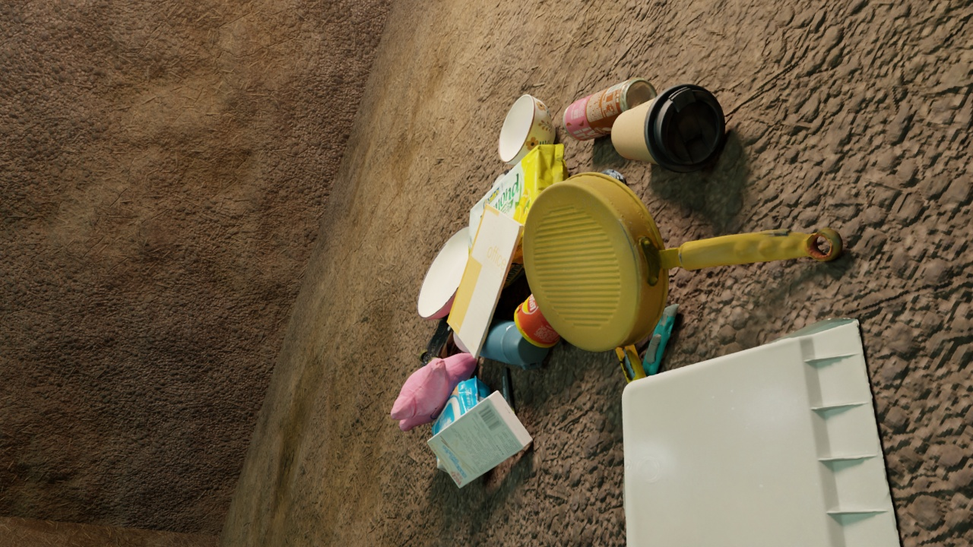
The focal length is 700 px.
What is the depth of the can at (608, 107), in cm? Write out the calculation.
Edges: (565, 128), (656, 91)
Real size across the line of sight ≈ 13.0 cm
Size in the image = sqrt((656 - 565)^2 + (128 - 91)^2) = 98 px
Depth = focal length * real size / size in the image = 700 * 13.0 / 98 = 92.9 cm
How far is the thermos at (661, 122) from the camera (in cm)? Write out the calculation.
Edges: (611, 127), (725, 127)
Real size across the line of sight ≈ 12.7 cm
Size in the image = 725 - 611 = 114 px
Depth = focal length * real size / size in the image = 700 * 12.7 / 114 = 78.0 cm
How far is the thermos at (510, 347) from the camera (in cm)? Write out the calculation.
Edges: (487, 334), (545, 359)
Real size across the line of sight ≈ 9.3 cm
Size in the image = sqrt((545 - 487)^2 + (359 - 334)^2) = 63 px
Depth = focal length * real size / size in the image = 700 * 9.3 / 63 = 103.3 cm
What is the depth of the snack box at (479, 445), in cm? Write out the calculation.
Edges: (440, 466), (514, 413)
Real size across the line of sight ≈ 12.9 cm
Size in the image = sqrt((514 - 440)^2 + (466 - 413)^2) = 91 px
Depth = focal length * real size / size in the image = 700 * 12.9 / 91 = 99.2 cm
